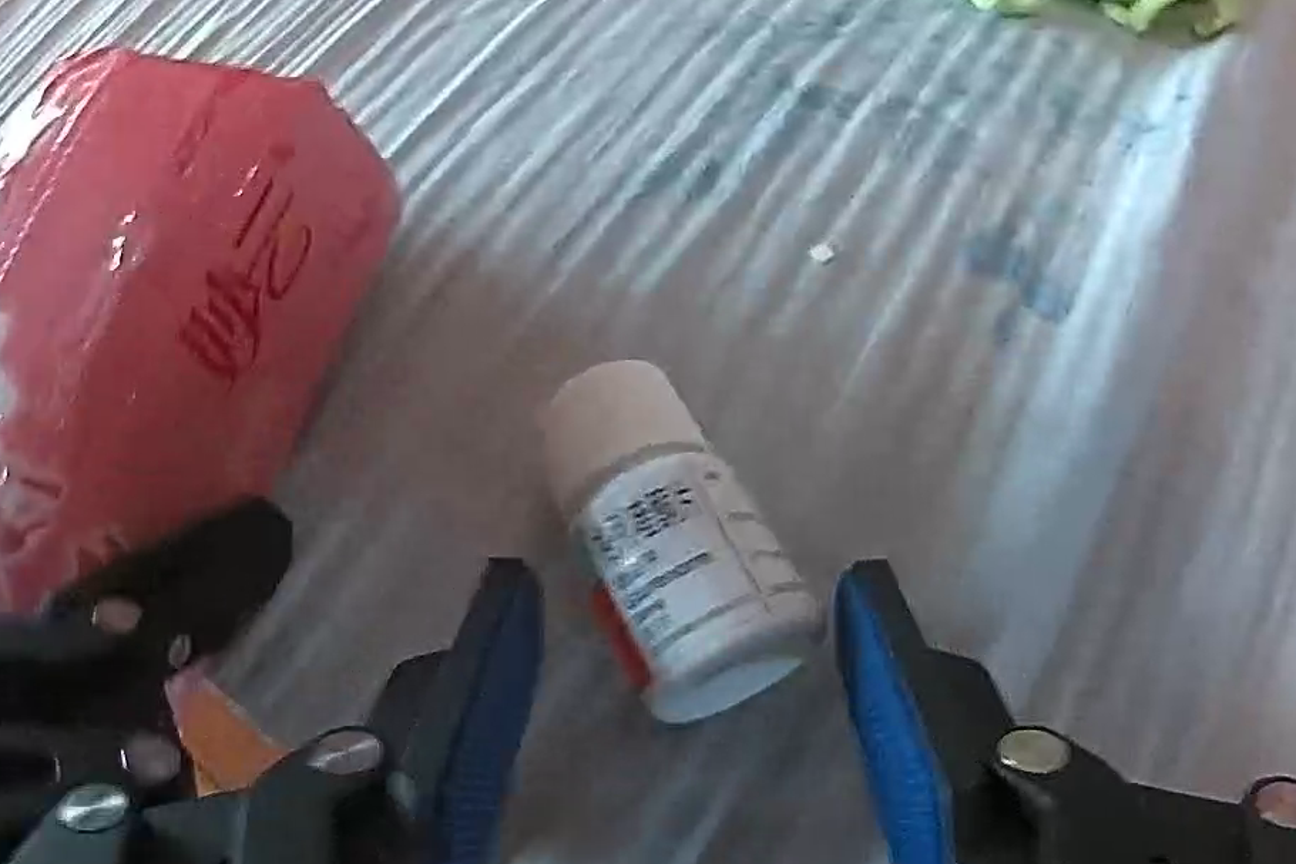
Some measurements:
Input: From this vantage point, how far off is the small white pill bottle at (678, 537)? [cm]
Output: 10.8 centimeters.
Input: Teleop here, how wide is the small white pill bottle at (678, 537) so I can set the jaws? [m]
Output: 0.024 meters.
